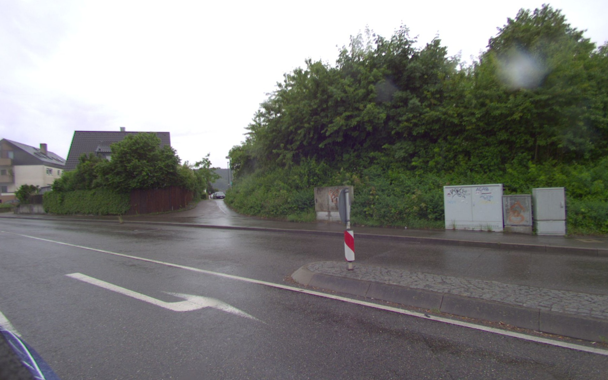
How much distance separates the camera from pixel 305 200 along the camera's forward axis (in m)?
16.2

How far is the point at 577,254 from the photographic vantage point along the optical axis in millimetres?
8148

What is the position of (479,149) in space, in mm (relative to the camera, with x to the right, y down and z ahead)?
(7611, -1717, 14789)

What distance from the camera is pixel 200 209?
2483 centimetres

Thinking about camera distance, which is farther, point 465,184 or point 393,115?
point 393,115

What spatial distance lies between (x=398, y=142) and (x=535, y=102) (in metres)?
5.51

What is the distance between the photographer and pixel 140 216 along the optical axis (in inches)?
869

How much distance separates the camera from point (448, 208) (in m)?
12.2

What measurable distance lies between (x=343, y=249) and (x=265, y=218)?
474 centimetres

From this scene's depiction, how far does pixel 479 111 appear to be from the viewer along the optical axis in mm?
13744

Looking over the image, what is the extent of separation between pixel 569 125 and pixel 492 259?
20.5 feet

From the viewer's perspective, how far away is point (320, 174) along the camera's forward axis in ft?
56.1

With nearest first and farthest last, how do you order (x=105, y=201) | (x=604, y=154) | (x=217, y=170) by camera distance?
1. (x=604, y=154)
2. (x=105, y=201)
3. (x=217, y=170)

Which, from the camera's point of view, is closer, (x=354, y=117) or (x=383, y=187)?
(x=383, y=187)

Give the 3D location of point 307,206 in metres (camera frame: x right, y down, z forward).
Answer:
(0.17, 0.79, 16.25)

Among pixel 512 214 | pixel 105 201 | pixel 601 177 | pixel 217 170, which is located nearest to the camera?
pixel 512 214

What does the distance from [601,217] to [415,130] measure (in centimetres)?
711

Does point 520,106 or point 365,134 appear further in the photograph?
point 365,134

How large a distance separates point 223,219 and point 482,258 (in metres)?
12.5

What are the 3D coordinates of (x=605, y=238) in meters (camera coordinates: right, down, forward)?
(9.08, 1.41, 10.33)

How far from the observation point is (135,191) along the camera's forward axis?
22.5m

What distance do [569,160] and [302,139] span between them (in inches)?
465

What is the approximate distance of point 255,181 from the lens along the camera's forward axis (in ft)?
76.2
